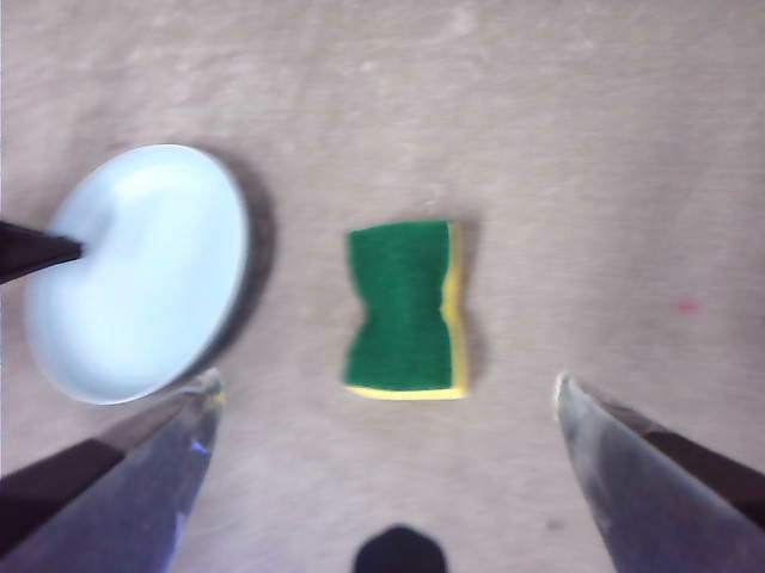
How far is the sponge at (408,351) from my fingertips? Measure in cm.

17.7

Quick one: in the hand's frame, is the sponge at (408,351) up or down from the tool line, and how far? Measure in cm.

down by 7.1

